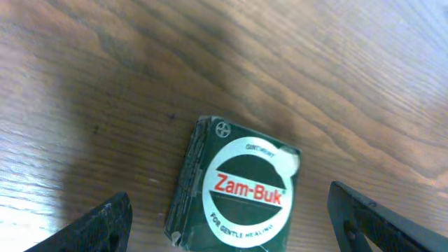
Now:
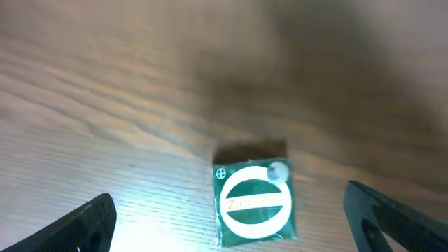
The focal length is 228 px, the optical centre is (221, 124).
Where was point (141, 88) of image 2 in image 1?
[192, 11]
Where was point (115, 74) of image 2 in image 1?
out of view
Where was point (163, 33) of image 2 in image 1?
out of view
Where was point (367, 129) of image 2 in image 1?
[386, 116]
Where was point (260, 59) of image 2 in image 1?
[314, 25]
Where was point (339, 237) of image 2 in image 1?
hidden
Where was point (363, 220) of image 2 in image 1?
on the gripper
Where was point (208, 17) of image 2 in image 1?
out of view
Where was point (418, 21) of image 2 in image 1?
[408, 37]
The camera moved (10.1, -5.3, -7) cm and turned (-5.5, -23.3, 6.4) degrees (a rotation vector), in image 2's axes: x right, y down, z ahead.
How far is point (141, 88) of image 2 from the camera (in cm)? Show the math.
Match in image 1: (192, 11)
Lens distortion: small
Without the rotation = (192, 11) rotated by (5.5, 23.3, -6.4) degrees = (272, -22)
Disparity in x = 272 - 141 = 131 px
Pixels from centre = 272 - 221 = 51 px
Depth = (focal length * move right - pixels from centre * move ahead) / disparity = (228 * 10.1 - 51 * (-7)) / 131 = (2302.8 - (-357)) / 131 = 2659.8 / 131 = 20.3 cm
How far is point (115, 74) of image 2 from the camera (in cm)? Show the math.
Match in image 1: out of view, so can't triangulate
Depth ≈ 20.2 cm
